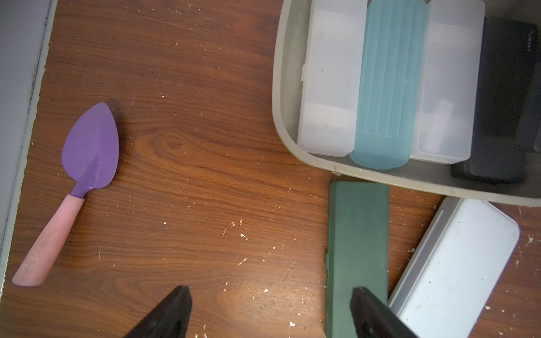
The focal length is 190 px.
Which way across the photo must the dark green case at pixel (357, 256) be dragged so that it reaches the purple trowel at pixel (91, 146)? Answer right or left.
Left
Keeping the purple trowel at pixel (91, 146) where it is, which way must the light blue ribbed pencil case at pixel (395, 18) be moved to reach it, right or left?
Left
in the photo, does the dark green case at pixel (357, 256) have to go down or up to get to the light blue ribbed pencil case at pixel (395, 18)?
Up
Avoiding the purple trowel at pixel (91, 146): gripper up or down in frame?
Down
